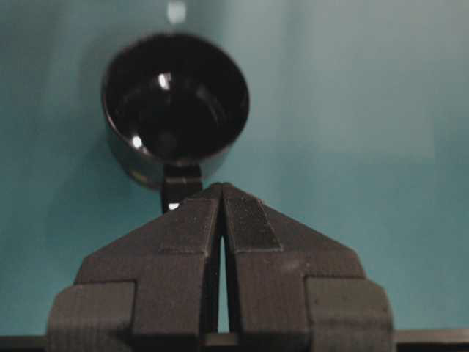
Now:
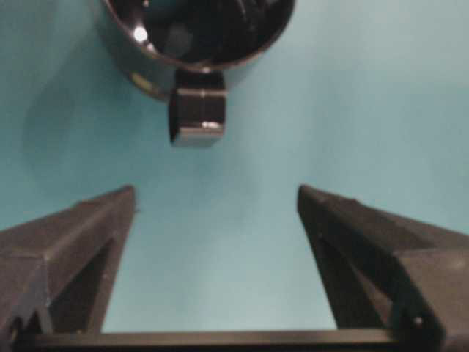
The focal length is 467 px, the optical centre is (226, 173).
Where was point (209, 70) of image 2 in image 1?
[188, 163]
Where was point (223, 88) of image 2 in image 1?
[200, 175]
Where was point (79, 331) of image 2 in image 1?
on the gripper
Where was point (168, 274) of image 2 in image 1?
hidden
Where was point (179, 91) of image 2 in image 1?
[167, 180]
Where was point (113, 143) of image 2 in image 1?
[116, 227]
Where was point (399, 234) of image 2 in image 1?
on the gripper
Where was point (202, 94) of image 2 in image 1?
[184, 181]
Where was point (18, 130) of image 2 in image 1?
[40, 221]
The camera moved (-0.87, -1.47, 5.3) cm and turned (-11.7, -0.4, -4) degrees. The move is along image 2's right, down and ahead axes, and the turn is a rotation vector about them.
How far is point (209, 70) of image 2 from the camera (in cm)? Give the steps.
In image 1: (188, 163)
Lens distortion: small
Without the rotation = (188, 163) rotated by (11.7, 0.4, 4) degrees = (195, 63)
Parallax in x = 195 - 209 = -14 px
Pixels from centre = 195 - 226 = -31 px
Depth = (focal length * move right - pixels from centre * move ahead) / parallax = (467 * (-0.87) - (-31) * 5.3) / (-14) = (-406.29 - (-164.3)) / (-14) = -241.99 / (-14) = 17.3 cm
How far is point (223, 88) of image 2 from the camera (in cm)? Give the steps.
In image 1: (200, 175)
Lens distortion: small
Without the rotation = (200, 175) rotated by (11.7, 0.4, 4) degrees = (206, 77)
Parallax in x = 206 - 223 = -17 px
Pixels from centre = 206 - 226 = -20 px
Depth = (focal length * move right - pixels from centre * move ahead) / parallax = (467 * (-0.87) - (-20) * 5.3) / (-17) = (-406.29 - (-106)) / (-17) = -300.29 / (-17) = 17.7 cm
